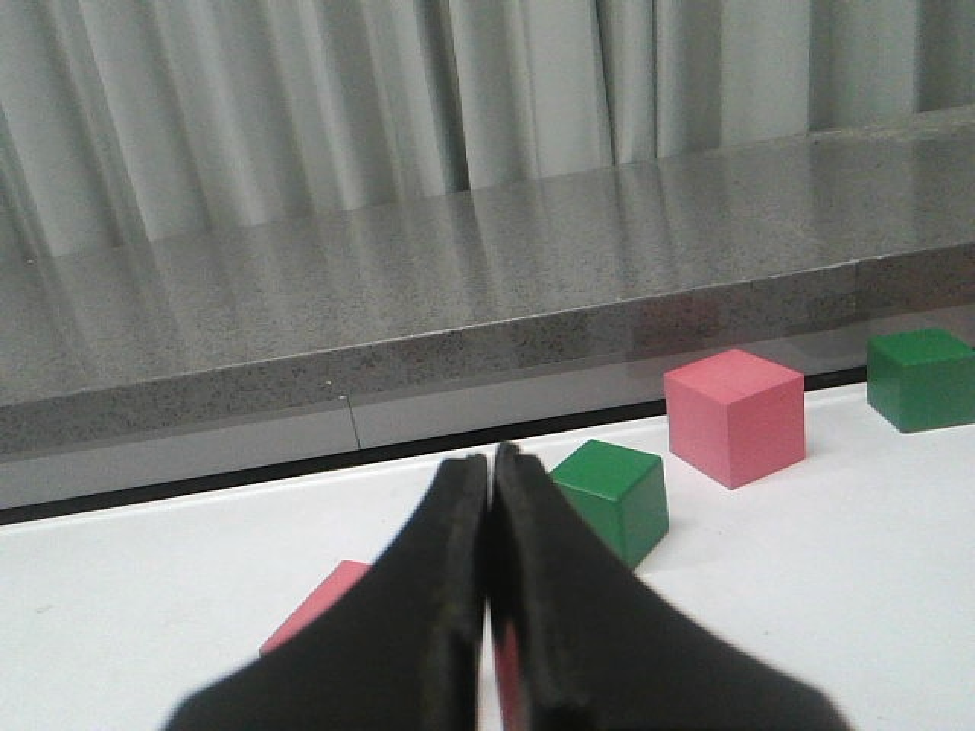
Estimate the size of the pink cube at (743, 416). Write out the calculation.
Actual size ≈ 8.3 cm
Edge pixels: (669, 424), (803, 411)
Size in pixels = sqrt((803 - 669)^2 + (424 - 411)^2) = 135 px
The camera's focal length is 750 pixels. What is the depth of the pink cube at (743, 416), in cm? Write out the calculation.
Distance = focal length * actual size / size in pixels = 750 * 8.3 / 135 = 46.1 cm
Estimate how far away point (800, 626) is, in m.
0.355
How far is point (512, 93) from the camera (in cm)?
110.5
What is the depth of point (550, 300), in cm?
55.3
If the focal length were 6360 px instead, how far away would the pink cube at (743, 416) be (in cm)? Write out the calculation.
Distance = focal length * actual size / size in pixels = 6360 * 8.3 / 135 = 391.0 cm
